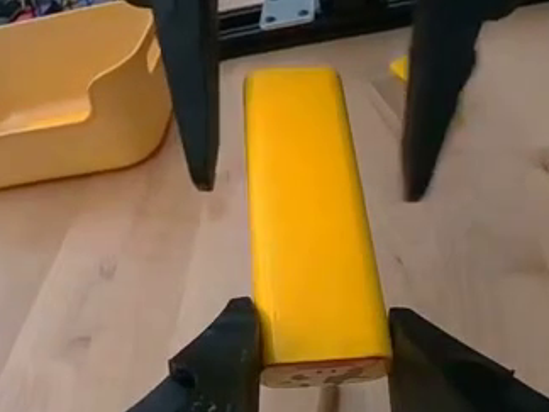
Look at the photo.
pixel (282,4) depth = 539 millimetres
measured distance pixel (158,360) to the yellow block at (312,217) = 188 millimetres
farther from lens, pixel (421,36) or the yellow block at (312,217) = pixel (421,36)
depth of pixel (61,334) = 300 millimetres
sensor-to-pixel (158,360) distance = 271 millimetres
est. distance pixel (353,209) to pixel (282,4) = 469 millimetres
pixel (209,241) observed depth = 332 millimetres
